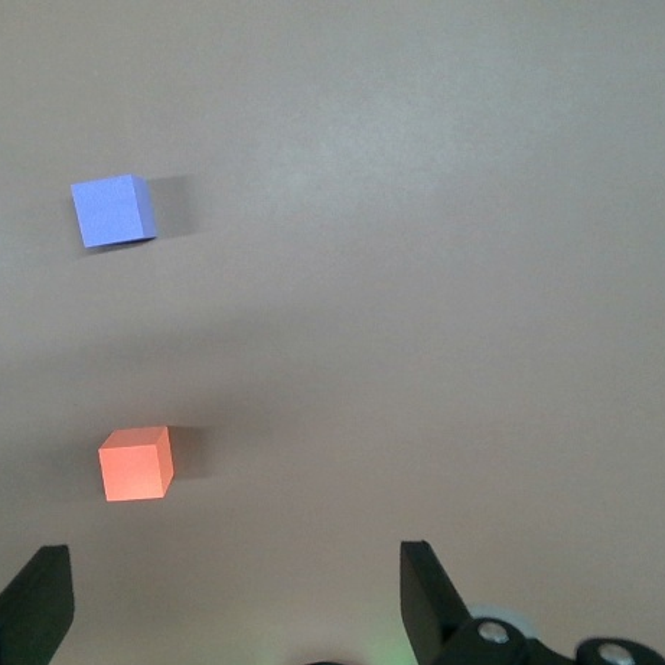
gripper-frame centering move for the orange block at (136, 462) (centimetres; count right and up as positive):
-12.9, -10.8
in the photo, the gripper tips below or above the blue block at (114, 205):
below
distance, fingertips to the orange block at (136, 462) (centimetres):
44.5
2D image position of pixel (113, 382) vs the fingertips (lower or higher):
higher
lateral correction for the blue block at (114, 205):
left
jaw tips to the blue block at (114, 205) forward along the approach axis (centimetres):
38.5
